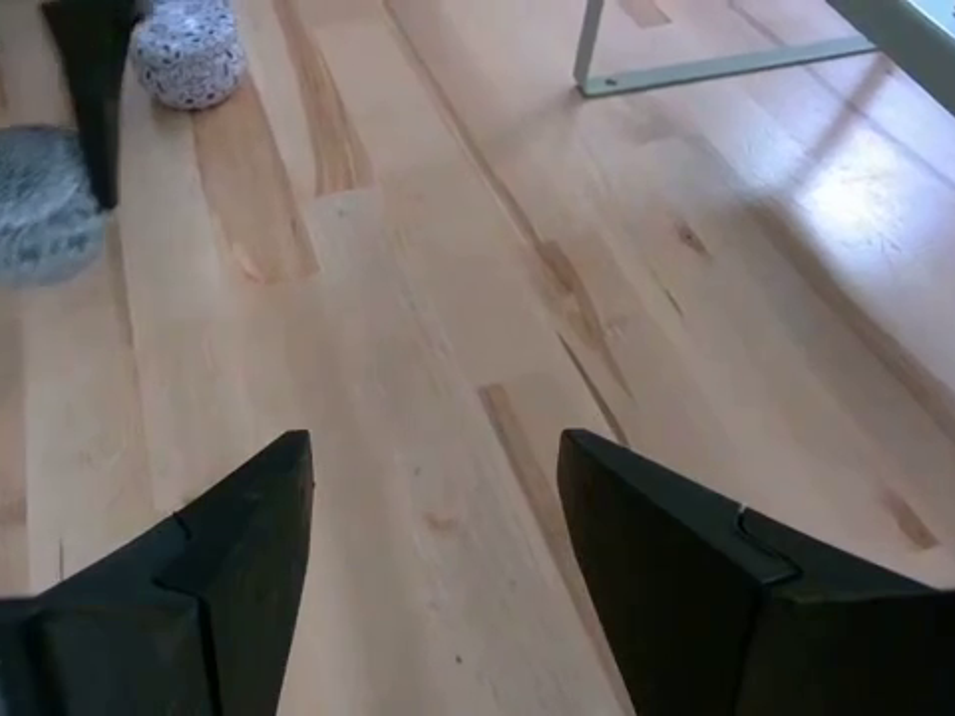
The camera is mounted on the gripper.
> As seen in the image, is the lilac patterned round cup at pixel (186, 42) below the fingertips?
No
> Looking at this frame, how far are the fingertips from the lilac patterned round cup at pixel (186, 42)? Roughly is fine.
Around 31 centimetres
